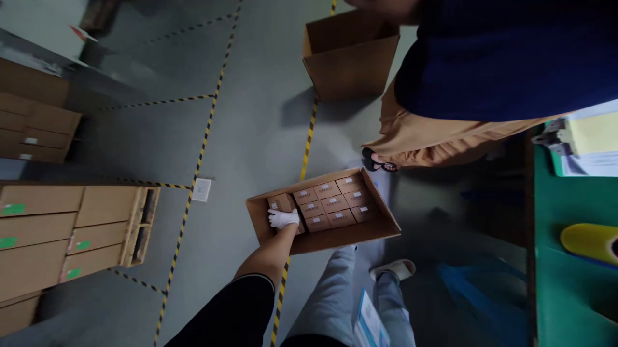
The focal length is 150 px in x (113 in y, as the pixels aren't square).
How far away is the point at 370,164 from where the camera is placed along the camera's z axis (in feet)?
3.37

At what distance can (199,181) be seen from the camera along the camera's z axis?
1598 mm

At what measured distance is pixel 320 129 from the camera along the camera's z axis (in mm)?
1246

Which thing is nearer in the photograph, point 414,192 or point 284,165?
point 414,192

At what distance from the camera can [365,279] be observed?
3.504 ft

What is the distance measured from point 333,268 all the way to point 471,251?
866 millimetres

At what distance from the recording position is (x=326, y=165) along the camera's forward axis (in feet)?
4.09

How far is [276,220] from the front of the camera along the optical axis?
63.7cm

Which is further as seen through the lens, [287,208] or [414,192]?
[414,192]

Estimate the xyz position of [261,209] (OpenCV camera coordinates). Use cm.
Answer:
(-22.1, 18.7, 66.1)

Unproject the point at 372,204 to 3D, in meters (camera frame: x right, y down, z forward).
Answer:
(0.290, 0.174, 0.724)

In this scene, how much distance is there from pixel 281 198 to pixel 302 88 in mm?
1277

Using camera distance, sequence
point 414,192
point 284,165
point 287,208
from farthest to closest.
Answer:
point 284,165
point 414,192
point 287,208

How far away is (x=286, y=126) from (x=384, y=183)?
1.00 m

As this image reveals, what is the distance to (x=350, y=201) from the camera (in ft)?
2.45

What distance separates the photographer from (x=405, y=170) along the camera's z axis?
42.41 inches

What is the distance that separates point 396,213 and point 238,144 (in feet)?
5.09

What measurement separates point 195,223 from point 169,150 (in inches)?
48.62

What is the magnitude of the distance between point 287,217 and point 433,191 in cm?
101.5

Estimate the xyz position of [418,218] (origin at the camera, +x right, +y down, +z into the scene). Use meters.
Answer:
(0.719, 0.375, 1.021)

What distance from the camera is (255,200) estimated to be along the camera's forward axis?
64.9 centimetres

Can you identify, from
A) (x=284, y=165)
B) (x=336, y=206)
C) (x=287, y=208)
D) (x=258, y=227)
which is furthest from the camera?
(x=284, y=165)

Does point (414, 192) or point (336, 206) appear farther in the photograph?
point (414, 192)
